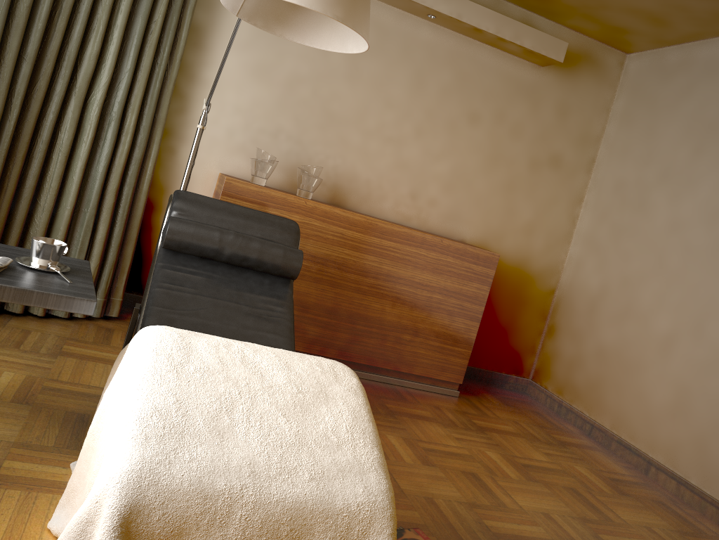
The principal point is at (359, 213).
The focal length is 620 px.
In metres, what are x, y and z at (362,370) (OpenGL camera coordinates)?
(0.02, -0.89, -3.55)

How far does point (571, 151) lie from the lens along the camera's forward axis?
4.29 meters

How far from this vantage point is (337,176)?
3813 millimetres

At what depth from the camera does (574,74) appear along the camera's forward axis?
4.23m

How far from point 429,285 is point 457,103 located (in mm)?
1218

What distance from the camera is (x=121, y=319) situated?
332 centimetres

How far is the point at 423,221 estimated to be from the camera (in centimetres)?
401

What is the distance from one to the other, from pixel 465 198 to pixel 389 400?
145 centimetres

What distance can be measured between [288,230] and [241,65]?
1.31 m

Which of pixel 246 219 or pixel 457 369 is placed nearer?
pixel 246 219

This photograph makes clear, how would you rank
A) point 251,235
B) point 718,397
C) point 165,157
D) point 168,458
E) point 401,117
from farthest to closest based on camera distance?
1. point 401,117
2. point 165,157
3. point 718,397
4. point 251,235
5. point 168,458

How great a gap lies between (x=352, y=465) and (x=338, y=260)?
2.06 metres

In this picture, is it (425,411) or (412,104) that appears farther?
(412,104)

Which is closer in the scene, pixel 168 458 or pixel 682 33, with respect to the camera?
pixel 168 458

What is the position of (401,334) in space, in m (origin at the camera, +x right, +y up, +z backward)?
(0.24, -0.69, -3.57)

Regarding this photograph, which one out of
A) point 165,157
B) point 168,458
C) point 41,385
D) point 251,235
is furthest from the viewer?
point 165,157

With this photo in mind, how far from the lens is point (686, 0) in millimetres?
3288

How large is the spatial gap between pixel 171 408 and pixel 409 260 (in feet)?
7.61

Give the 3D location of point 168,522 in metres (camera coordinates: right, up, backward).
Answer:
(-0.35, -0.57, -1.15)

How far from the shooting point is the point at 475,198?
13.5ft

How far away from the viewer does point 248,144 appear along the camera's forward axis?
11.9 feet

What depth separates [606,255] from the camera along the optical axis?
13.2 ft

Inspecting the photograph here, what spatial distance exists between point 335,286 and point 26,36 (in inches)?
74.4
